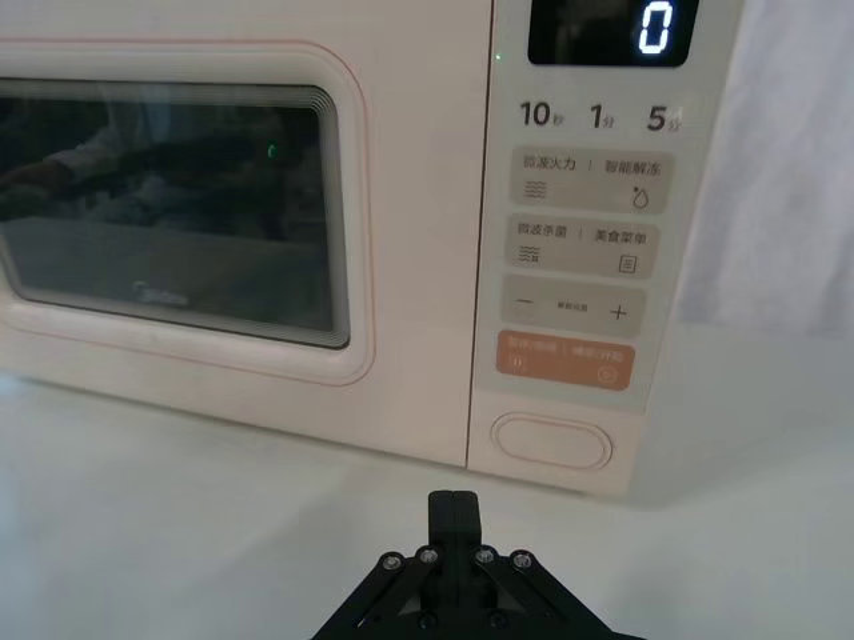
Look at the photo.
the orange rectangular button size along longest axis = 6 cm
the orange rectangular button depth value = 23 cm
